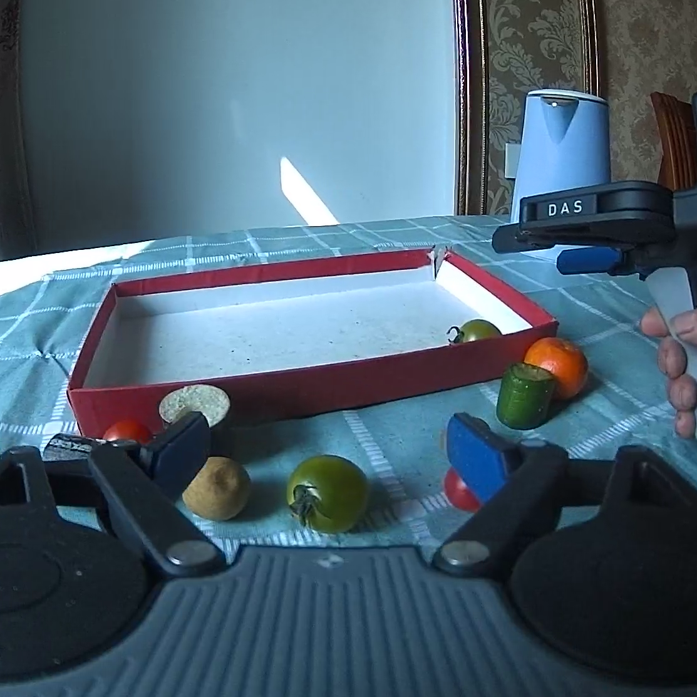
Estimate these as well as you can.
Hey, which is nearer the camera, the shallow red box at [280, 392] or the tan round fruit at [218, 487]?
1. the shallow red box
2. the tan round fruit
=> 2.
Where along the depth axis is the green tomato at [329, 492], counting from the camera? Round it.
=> 7 inches
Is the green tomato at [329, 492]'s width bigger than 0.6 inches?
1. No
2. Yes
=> 2.
